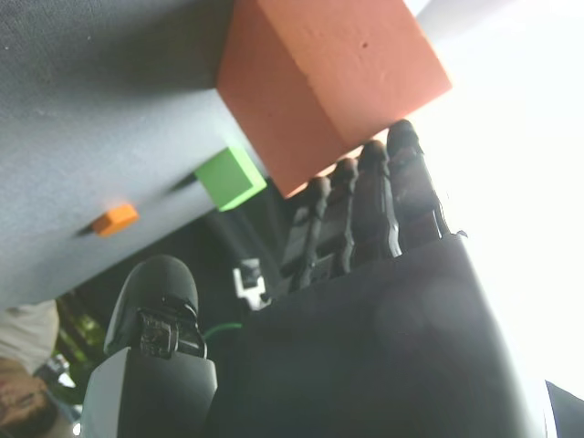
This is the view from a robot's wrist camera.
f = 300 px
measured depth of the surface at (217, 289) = 87.7 cm
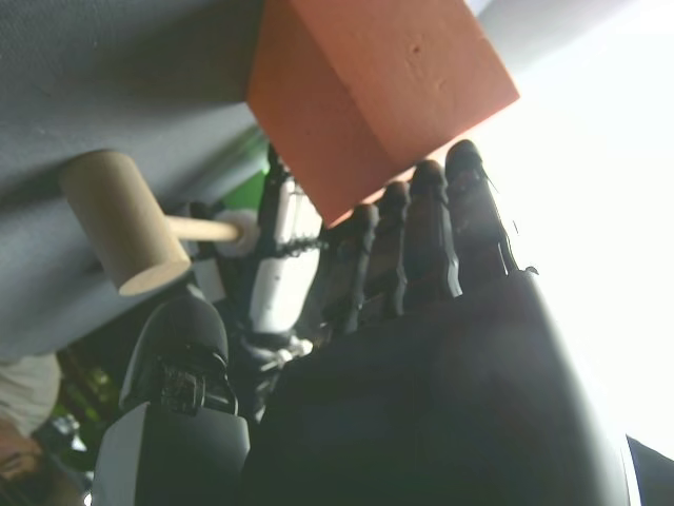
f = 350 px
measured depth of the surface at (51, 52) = 12.2 cm
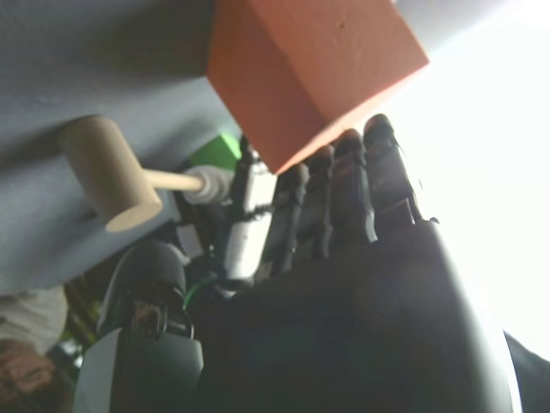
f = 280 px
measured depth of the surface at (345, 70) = 16.8 cm
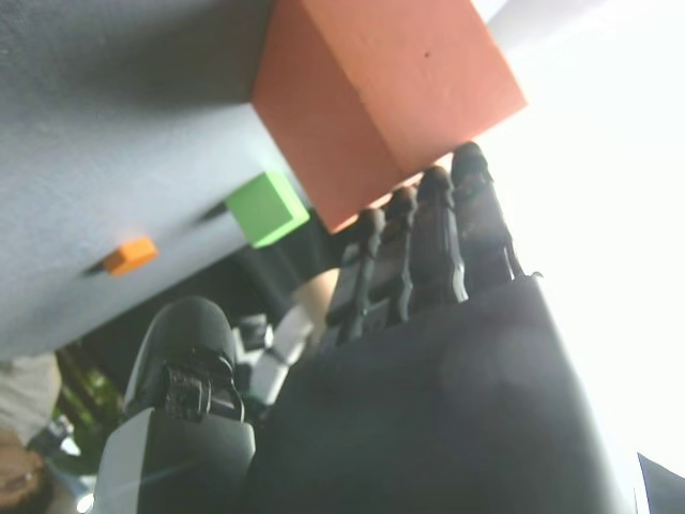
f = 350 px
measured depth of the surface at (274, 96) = 21.5 cm
